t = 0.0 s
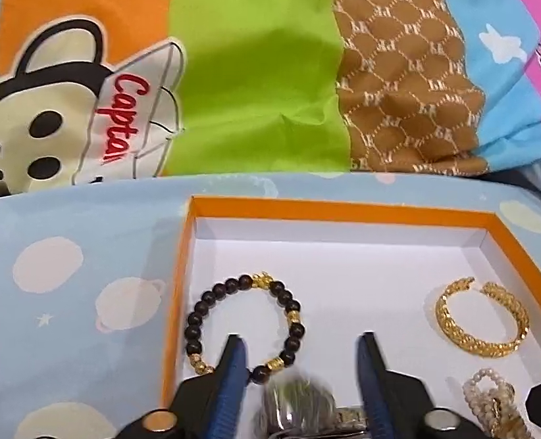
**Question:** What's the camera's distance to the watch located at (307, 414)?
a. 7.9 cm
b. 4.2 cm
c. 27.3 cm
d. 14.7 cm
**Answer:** d

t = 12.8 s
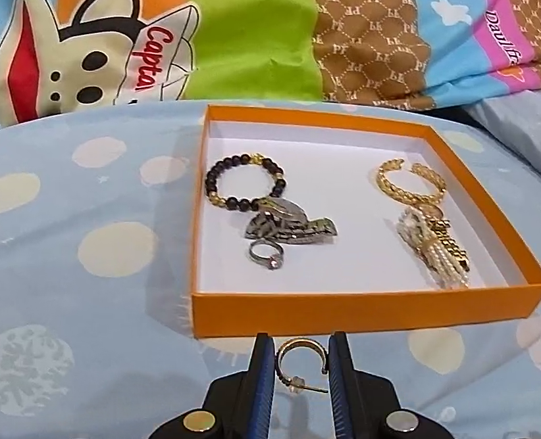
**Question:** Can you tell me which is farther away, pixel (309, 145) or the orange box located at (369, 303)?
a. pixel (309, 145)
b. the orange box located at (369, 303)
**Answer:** a

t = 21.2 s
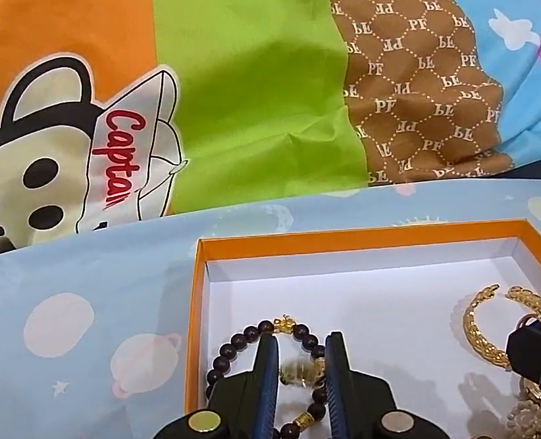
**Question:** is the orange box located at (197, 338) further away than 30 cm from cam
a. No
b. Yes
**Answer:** a

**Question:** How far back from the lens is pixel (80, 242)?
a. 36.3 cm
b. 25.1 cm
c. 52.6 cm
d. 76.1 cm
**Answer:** b

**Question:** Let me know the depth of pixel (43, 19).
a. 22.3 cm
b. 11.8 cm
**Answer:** a

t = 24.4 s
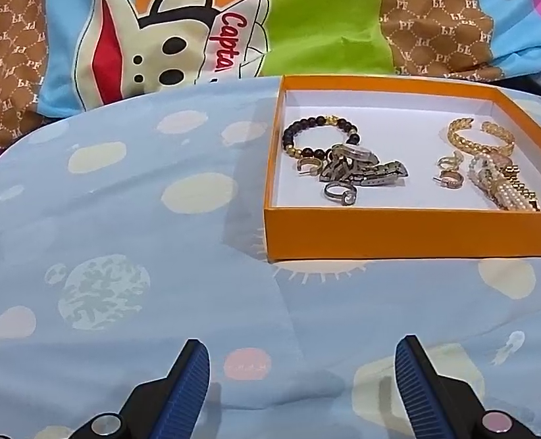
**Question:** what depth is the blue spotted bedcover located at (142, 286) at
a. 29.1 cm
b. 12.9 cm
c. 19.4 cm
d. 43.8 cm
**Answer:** c

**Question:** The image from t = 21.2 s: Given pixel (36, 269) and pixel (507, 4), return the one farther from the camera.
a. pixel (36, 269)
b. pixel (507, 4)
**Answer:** b

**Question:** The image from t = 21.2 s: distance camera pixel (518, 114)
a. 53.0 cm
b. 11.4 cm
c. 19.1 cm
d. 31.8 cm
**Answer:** d

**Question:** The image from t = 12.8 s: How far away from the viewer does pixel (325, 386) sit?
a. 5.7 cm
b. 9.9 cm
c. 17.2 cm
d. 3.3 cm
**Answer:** c

